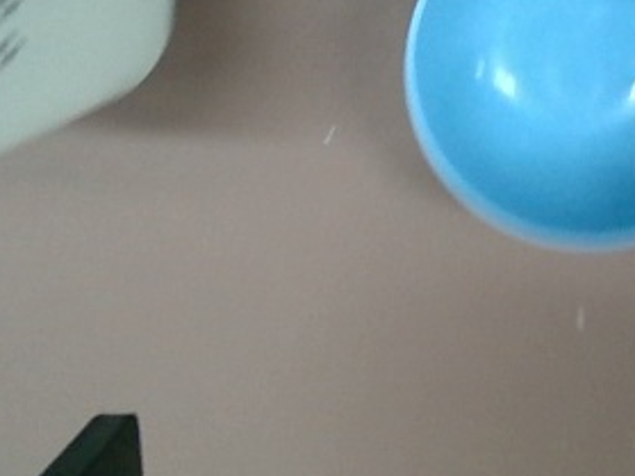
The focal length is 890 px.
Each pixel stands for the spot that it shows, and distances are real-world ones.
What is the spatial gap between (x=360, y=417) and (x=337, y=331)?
4.6 cm

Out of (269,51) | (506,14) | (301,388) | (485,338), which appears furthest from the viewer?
(301,388)

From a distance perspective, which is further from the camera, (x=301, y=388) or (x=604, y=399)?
(x=301, y=388)

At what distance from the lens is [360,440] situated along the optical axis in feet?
1.441

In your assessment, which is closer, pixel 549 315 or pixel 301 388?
pixel 549 315

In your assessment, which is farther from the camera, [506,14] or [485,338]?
[485,338]

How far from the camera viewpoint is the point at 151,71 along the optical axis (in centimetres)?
39.5

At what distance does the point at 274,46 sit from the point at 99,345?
17.1 centimetres

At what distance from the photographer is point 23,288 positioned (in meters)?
0.448

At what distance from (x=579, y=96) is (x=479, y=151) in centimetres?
4.8

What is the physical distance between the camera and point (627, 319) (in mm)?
390

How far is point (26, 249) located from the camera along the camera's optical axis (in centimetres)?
44.0

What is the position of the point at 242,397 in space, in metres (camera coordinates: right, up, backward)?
(-0.034, -0.075, -0.444)

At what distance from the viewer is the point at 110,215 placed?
1.394 ft

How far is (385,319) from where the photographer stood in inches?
16.31

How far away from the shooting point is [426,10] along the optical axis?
317mm

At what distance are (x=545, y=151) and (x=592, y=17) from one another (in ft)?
0.187

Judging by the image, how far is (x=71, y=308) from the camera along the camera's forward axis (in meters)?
0.446

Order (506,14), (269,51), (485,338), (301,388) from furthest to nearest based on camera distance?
(301,388), (485,338), (269,51), (506,14)

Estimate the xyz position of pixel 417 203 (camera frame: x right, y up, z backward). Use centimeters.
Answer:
(4.5, 1.5, -39.2)

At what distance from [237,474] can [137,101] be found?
19.0 cm

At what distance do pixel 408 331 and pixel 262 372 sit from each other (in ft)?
0.242

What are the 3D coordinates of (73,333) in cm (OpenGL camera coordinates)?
(-11.4, -4.4, -45.1)
